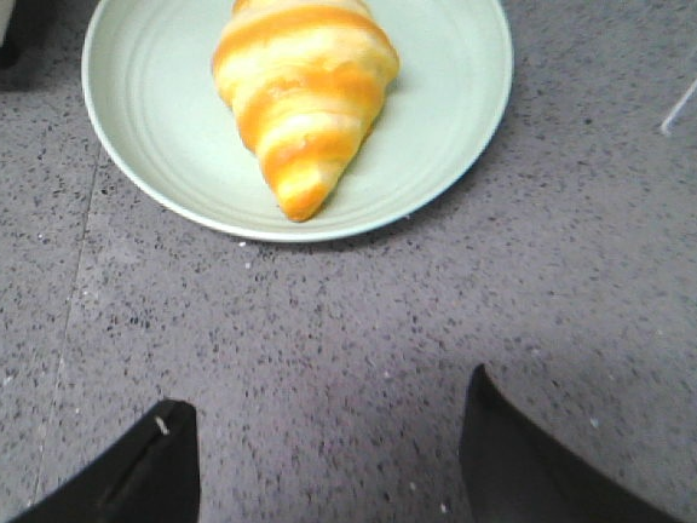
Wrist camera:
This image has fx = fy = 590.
Measured left/right from the fingertips, the bread sits 0.9cm left.
To aim the arm at the pale green plate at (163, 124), jog it 7.7cm left and 3.9cm up.
The forward distance from the fingertips along the gripper's axis to the bread is 16.3cm.
